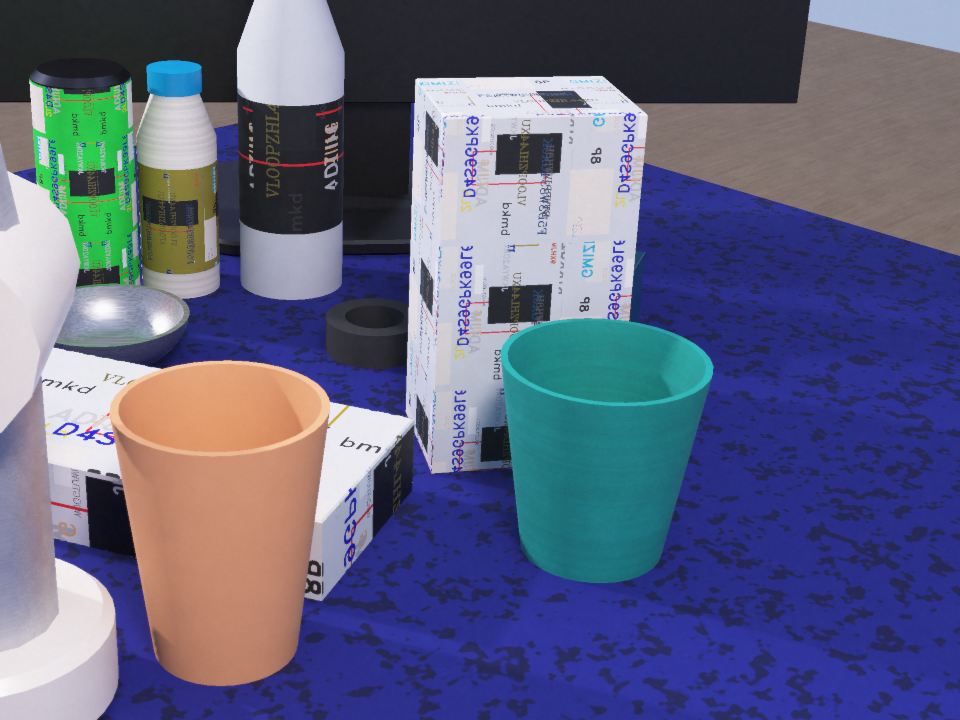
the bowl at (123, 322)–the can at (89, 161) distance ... 3.5 inches
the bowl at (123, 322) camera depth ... 34.0 inches
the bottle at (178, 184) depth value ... 35.2 inches
